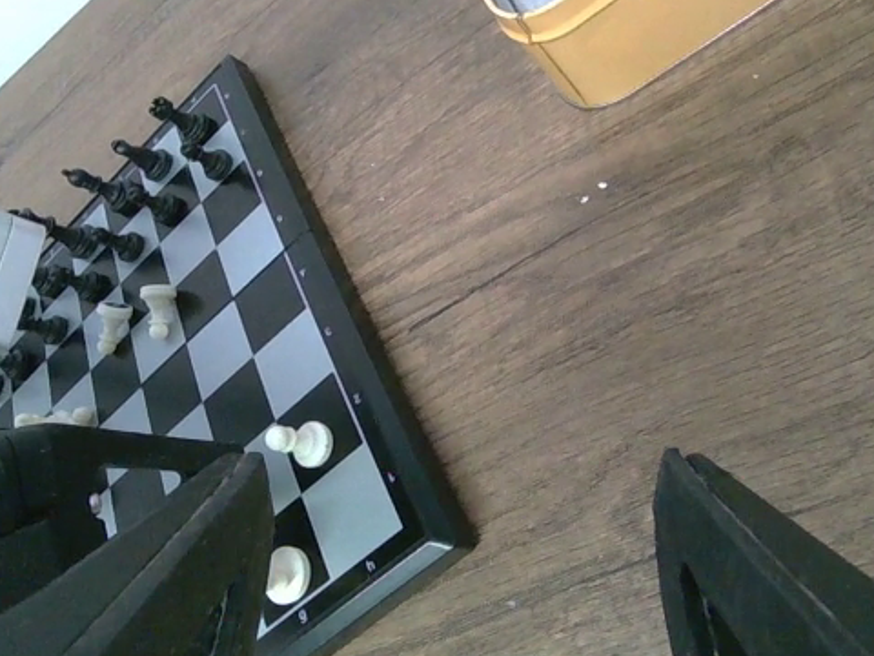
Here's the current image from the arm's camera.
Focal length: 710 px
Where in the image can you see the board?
(244,334)
